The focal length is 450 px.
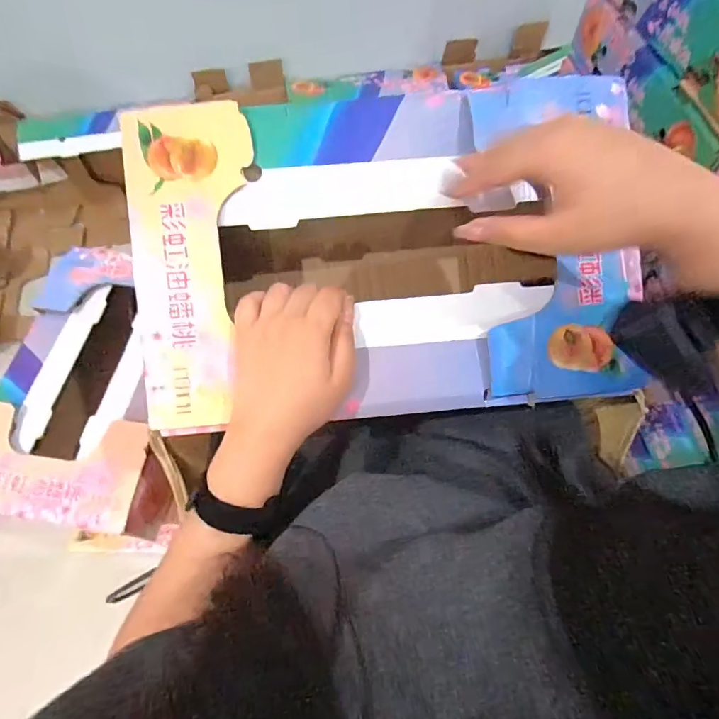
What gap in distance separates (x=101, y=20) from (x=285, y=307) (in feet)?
6.48

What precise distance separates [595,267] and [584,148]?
0.449 ft

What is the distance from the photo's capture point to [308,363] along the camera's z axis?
1.057 ft

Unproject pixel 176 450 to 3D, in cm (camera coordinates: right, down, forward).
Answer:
(-19.1, 9.5, 47.2)

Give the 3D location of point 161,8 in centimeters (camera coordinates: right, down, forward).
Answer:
(-73.6, -130.4, 168.4)

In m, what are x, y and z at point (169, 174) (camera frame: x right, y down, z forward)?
(-0.146, -0.143, 0.349)

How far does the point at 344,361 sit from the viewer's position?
340 mm

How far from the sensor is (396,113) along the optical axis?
35.9 cm

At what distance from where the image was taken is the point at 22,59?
61.54 inches

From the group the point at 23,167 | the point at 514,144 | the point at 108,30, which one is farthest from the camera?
the point at 108,30

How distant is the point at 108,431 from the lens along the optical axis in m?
0.57

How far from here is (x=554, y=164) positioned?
0.26 m

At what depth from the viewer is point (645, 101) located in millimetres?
634

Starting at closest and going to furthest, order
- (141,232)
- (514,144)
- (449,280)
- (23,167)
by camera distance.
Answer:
(514,144), (141,232), (449,280), (23,167)

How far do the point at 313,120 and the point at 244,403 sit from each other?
22.6cm

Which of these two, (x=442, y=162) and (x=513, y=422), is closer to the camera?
(x=442, y=162)

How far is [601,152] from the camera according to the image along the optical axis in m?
0.24

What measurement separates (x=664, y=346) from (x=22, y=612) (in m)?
1.16

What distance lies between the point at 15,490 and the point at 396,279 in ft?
1.69

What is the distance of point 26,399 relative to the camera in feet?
1.96

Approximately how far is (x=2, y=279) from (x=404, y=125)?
46.96 inches

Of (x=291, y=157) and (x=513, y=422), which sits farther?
(x=513, y=422)
